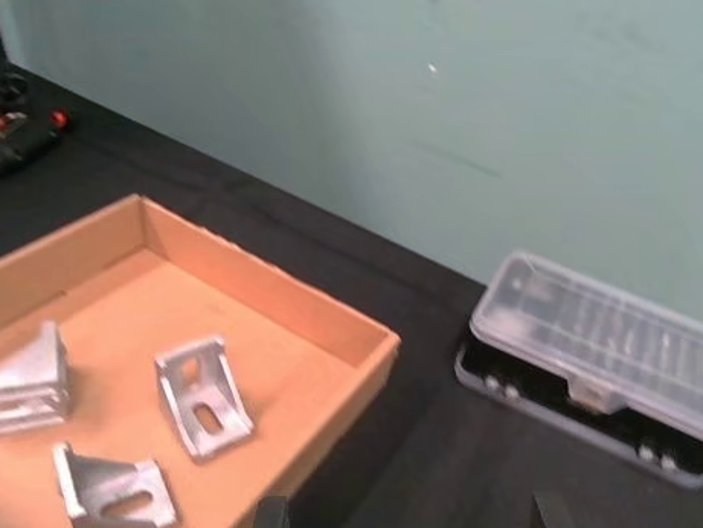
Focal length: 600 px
1. How far is the point at 176,338 from me, looking through this camera? [centimetres]
35.6
2. distance from camera to the point at 532,220? [centimetres]
69.2
3. How far into the scene is the point at 391,391, counting from the camera? [centimetres]
35.1
4. I'm wondering how far the point at 688,276 is from the point at 176,338. [centimetres]
53.3
5. Is the distance from the camera to the point at 136,25 smaller than the distance from the camera to the point at 584,107?
No
6. What is the depth value of the point at 410,516? [centimetres]
28.8
